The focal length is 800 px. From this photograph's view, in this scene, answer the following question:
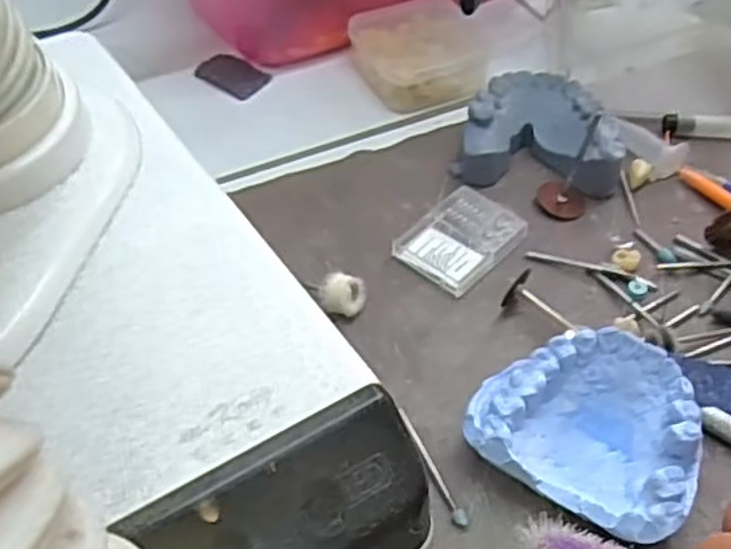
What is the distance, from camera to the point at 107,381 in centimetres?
19.1

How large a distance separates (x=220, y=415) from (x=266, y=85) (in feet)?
0.785

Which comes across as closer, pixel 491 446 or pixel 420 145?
pixel 491 446

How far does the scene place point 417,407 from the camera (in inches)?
10.33

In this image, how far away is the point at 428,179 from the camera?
34.1 cm

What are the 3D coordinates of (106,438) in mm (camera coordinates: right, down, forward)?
(-57, 37, 180)

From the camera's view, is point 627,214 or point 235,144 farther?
point 235,144

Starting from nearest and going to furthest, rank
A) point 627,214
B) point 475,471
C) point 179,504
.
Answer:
1. point 179,504
2. point 475,471
3. point 627,214

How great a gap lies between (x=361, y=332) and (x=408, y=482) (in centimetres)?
10.4

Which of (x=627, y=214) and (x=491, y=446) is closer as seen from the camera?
(x=491, y=446)

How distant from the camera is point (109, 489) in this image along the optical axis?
0.171m

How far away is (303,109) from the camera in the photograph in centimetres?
38.0

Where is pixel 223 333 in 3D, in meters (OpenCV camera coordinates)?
(-0.035, 0.015, 0.200)

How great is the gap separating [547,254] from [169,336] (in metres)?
0.164

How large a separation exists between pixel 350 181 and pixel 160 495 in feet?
0.644

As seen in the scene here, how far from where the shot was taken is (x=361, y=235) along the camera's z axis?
318mm

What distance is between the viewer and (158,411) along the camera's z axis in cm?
18.5

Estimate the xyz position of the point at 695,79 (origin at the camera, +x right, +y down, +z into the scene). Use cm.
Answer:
(15.7, -9.2, 37.7)

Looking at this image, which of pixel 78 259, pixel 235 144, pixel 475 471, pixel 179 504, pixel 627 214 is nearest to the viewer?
pixel 179 504

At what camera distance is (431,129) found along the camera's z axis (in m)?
0.366

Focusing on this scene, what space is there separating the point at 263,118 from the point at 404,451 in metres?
0.223

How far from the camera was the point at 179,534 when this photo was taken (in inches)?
6.57

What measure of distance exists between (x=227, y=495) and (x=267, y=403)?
0.078ft
